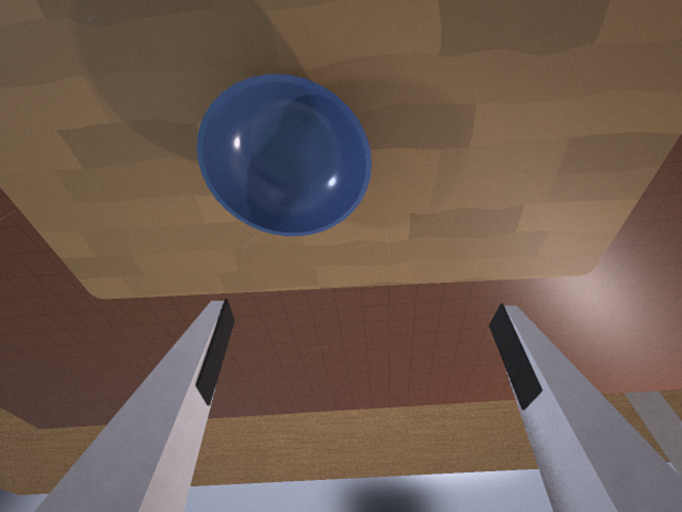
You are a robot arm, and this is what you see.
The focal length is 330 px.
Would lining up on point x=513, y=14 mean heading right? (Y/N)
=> Y.
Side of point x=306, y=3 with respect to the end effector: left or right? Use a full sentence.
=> To bring the tool in line with point x=306, y=3, nudge it left.
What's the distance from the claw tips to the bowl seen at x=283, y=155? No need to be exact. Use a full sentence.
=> The separation between the fingertips and the bowl measures 5 in.
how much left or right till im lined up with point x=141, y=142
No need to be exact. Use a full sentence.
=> The TCP must translate sideways to align with point x=141, y=142, by 5 in left.
